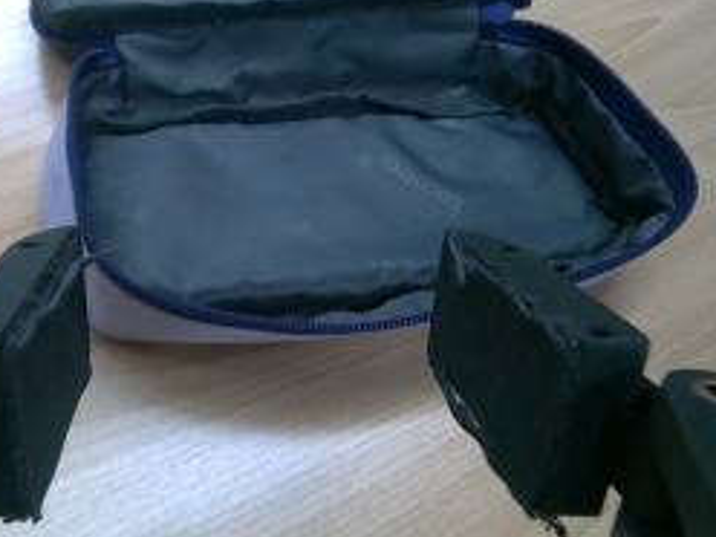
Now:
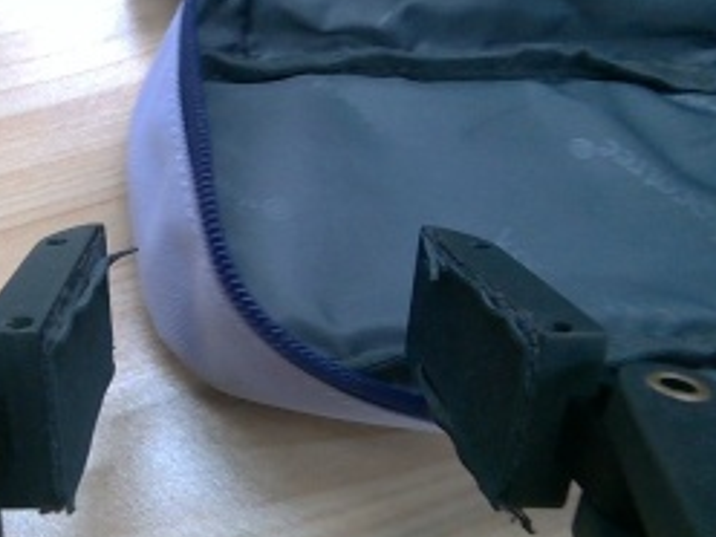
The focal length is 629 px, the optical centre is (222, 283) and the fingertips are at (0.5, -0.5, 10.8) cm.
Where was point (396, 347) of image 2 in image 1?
[231, 299]
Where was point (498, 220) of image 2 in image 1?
[303, 214]
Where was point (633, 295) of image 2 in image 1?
[390, 254]
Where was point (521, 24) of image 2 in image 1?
[323, 80]
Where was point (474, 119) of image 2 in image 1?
[290, 147]
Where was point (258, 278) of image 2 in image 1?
[129, 263]
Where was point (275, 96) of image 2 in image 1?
[146, 142]
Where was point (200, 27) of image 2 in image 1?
[88, 100]
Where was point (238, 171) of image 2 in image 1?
[118, 195]
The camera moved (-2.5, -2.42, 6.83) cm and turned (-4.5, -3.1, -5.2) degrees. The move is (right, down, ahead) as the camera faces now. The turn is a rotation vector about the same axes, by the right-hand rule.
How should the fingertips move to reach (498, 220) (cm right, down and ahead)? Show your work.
Same point in image 1: (303, 214)
Lens distortion: small
Without the rotation = (303, 214) rotated by (4.5, 3.1, 5.2) degrees = (347, 172)
Parallax in x = 347 - 498 = -151 px
Pixels from centre = 347 - 222 = 125 px
Depth = (focal length * move right - pixels from centre * move ahead) / parallax = (629 * (-2.5) - 125 * 6.83) / (-151) = (-1572.5 - 853.75) / (-151) = -2426.25 / (-151) = 16.1 cm
Right of the camera = (x - centre x) * depth / focal length = (498 - 222) * 16.1 / 629 = 7.1 cm
Down from the camera = (y - centre y) * depth / focal length = (220 - 283) * 16.1 / 629 = -1.6 cm
From the fingertips = (right, down, depth) - fingertips = (7.1, -1.6, 16.1) - (0.5, -0.5, 10.8) = (6.6, -1.1, 5.3) cm
Between the fingers? no
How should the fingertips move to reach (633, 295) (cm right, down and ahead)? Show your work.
Same point in image 1: (390, 254)
Lens distortion: small
Without the rotation = (390, 254) rotated by (4.5, 3.1, 5.2) degrees = (432, 221)
Parallax in x = 432 - 633 = -201 px
Pixels from centre = 432 - 222 = 210 px
Depth = (focal length * move right - pixels from centre * move ahead) / parallax = (629 * (-2.5) - 210 * 6.83) / (-201) = (-1572.5 - 1434.3) / (-201) = -3006.8 / (-201) = 15.0 cm
Right of the camera = (x - centre x) * depth / focal length = (633 - 222) * 15.0 / 629 = 9.8 cm
Down from the camera = (y - centre y) * depth / focal length = (295 - 283) * 15.0 / 629 = 0.3 cm
From the fingertips = (right, down, depth) - fingertips = (9.8, 0.3, 15.0) - (0.5, -0.5, 10.8) = (9.3, 0.8, 4.2) cm
Between the fingers? no
